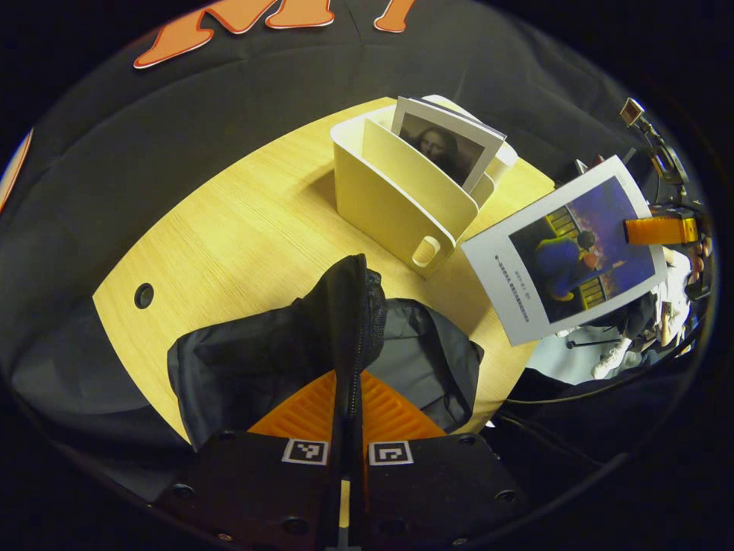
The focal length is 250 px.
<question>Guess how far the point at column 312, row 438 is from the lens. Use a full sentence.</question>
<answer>In camera coordinates, the point at column 312, row 438 has a depth of 6.9 cm.</answer>
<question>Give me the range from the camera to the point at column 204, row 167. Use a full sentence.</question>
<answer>Measured from the camera, the point at column 204, row 167 is 38.6 cm away.</answer>
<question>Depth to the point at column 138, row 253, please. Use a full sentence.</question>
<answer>The camera is separated from the point at column 138, row 253 by 36.8 cm.</answer>
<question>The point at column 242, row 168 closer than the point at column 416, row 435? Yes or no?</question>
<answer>no</answer>
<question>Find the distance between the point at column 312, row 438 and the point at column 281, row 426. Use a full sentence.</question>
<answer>The point at column 281, row 426 lies at a distance from the point at column 312, row 438 of about 1.4 cm.</answer>
